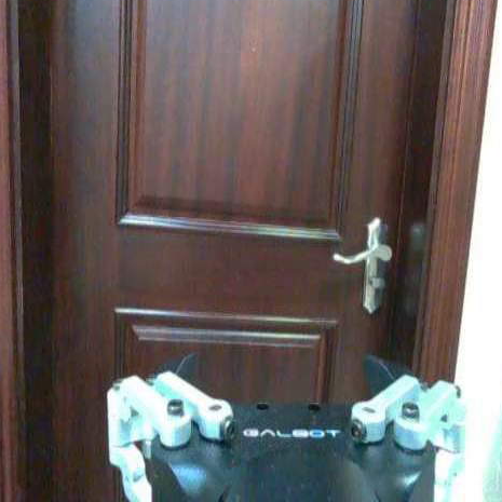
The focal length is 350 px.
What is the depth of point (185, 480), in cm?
11.8
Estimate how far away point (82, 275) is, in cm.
66.2
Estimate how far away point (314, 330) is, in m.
0.72
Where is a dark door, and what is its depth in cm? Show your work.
Pixel: (236, 201)
Edge pixels: (53, 242), (394, 242)
Size in the image = 394 - 53 = 341 px
Actual size ≈ 66.1 cm
Distance = focal length * actual size / size in the image = 350 * 66.1 / 341 = 67.8 cm
